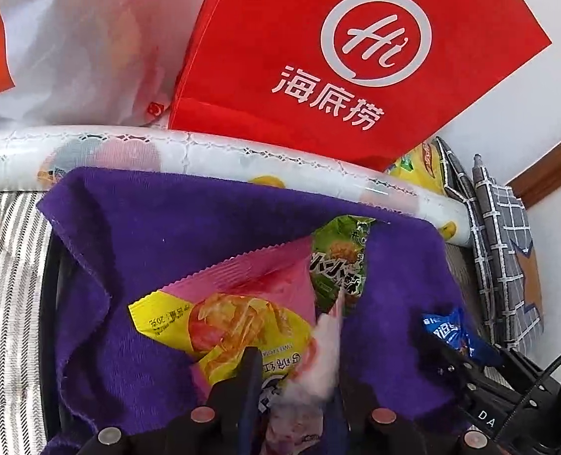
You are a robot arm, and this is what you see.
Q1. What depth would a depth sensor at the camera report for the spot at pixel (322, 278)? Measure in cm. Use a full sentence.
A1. Measured from the camera, the spot at pixel (322, 278) is 20.4 centimeters away.

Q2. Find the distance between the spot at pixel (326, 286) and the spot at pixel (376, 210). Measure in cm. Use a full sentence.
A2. The actual distance between the spot at pixel (326, 286) and the spot at pixel (376, 210) is close to 10.0 centimeters.

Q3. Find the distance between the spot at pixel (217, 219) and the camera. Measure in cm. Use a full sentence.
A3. The spot at pixel (217, 219) lies at roughly 20.4 centimeters from the camera.

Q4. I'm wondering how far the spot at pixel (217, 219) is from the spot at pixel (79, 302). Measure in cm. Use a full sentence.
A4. The distance from the spot at pixel (79, 302) to the spot at pixel (217, 219) is 10.5 centimeters.

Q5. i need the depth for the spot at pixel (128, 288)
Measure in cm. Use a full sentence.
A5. The spot at pixel (128, 288) lies at roughly 15.9 centimeters from the camera.

